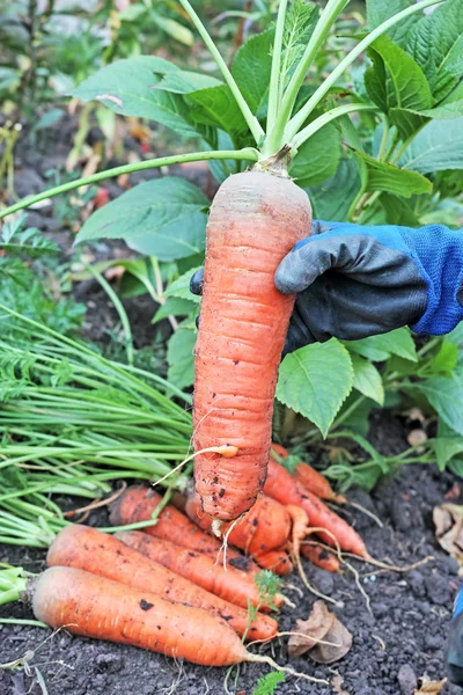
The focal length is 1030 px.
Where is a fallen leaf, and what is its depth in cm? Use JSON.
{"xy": [321, 636], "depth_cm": 71.1}
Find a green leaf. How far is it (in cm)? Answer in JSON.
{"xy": [154, 219], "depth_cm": 83.0}
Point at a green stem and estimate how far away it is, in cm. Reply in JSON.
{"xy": [326, 119], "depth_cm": 70.8}
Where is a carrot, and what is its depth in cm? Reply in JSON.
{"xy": [242, 336], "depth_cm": 65.5}
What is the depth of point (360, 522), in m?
0.866
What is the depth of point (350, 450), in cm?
92.7
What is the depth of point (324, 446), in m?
0.908
